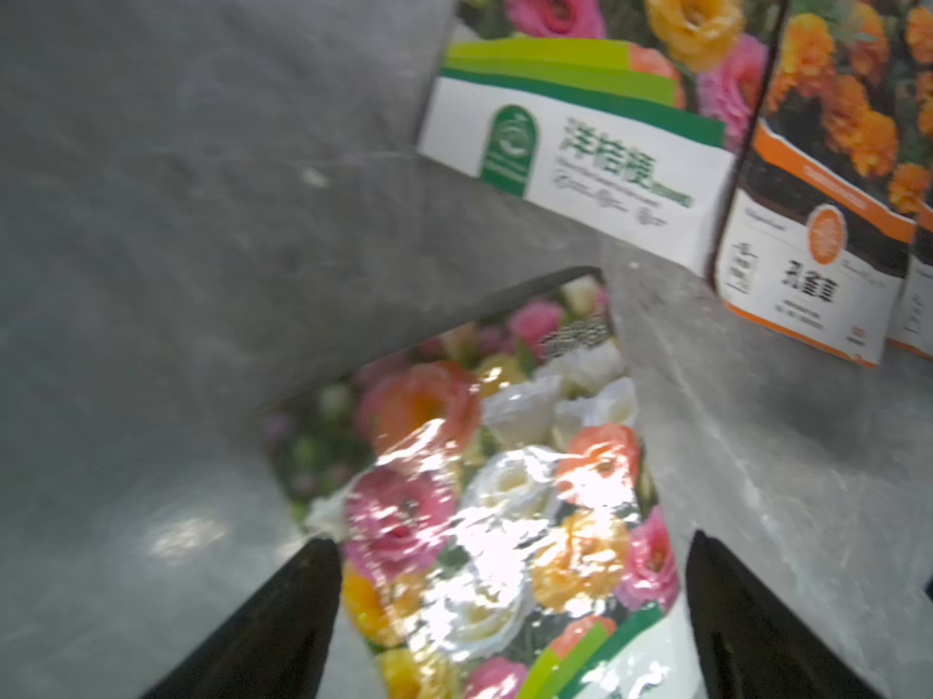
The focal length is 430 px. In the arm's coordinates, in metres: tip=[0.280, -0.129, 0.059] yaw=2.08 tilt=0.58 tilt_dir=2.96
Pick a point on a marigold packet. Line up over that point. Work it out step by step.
Marigold packet: pixel (463, 459)
Where the gripper would land: (466, 477)
Error right in the image ≈ -0.002 m
Error up in the image ≈ 0.005 m
Image right, in the arm's axes = (cos(yaw), sin(yaw)) = (cos(2.08), sin(2.08)) = (-0.487, 0.873)
Image up, in the arm's axes = (-sin(yaw), cos(yaw)) = (-0.873, -0.487)
Move = error right · image right + error up · image up = -0.002 · (-0.487, 0.873) + 0.005 · (-0.873, -0.487) = (-0.003, -0.004) m
New position = tip + move = (0.280, -0.129) + (-0.003, -0.004) = (0.277, -0.133) m
Length of the move = √((-0.003)² + (-0.004)²) = 0.005 m
Lined up before the move (within 0.02 m)? 0.005 < 0.02, so yes
